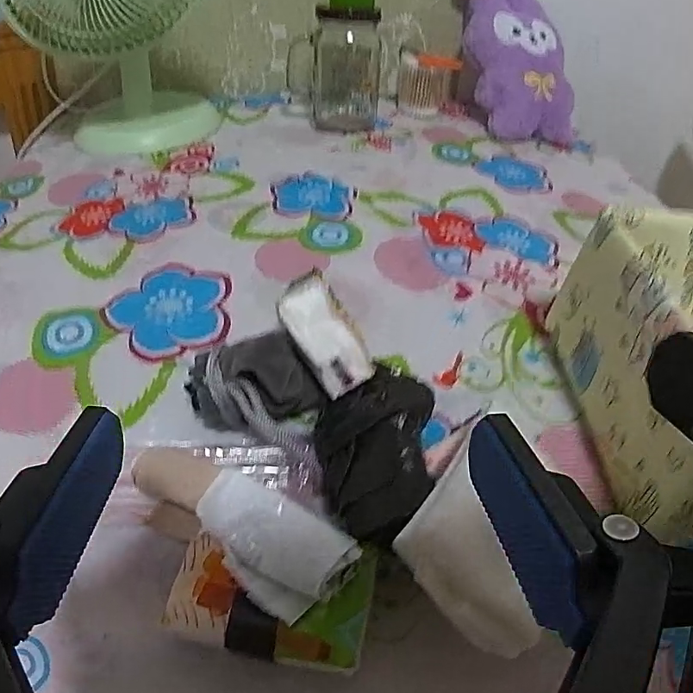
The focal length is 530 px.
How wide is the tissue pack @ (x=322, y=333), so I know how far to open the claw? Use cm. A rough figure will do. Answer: 3
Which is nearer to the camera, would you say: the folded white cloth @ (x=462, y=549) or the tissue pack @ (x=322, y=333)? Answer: folded white cloth
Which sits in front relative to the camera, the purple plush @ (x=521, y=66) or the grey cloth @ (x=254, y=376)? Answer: grey cloth
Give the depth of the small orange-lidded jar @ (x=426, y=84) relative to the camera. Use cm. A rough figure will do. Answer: 61
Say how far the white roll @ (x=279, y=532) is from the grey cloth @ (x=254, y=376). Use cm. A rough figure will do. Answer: 7
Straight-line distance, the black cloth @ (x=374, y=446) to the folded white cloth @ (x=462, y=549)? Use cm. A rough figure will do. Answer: 6
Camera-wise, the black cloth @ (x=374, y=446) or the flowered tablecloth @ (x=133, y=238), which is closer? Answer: black cloth
